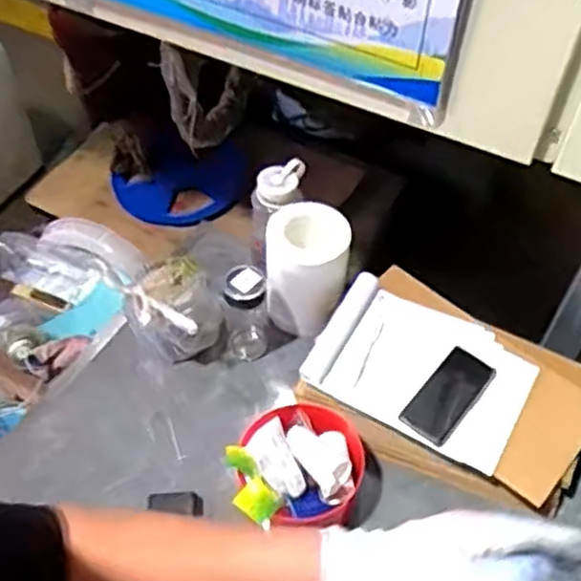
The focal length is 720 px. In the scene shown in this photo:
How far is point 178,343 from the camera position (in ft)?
3.750

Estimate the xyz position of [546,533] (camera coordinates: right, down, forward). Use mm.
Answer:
(164, 156, 442)

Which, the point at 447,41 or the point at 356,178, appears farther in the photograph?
the point at 356,178

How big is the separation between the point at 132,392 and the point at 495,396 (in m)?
0.577

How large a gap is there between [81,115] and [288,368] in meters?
1.232

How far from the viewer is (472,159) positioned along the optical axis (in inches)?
68.65

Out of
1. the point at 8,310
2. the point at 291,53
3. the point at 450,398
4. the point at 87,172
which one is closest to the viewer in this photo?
the point at 291,53

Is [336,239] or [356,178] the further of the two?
[356,178]

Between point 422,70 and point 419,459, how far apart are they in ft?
1.725

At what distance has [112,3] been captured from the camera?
1.111 m

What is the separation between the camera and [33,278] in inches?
59.71

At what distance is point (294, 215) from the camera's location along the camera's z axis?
44.66 inches

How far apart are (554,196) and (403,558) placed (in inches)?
57.24

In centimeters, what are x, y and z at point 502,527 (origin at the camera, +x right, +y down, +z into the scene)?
(13.8, 15.4, 45.0)

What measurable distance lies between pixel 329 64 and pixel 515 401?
54.2 centimetres

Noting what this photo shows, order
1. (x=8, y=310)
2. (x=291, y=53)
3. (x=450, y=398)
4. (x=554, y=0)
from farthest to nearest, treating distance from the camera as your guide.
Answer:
(x=8, y=310)
(x=450, y=398)
(x=291, y=53)
(x=554, y=0)

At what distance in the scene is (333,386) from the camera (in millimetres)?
1043

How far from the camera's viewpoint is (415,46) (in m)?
0.882

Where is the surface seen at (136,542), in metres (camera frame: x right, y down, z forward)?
(-0.091, 0.150, 0.428)

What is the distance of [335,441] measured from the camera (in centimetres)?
99.3

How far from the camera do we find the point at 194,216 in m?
1.716

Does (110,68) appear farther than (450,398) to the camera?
Yes

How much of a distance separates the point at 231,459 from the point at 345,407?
18.1cm
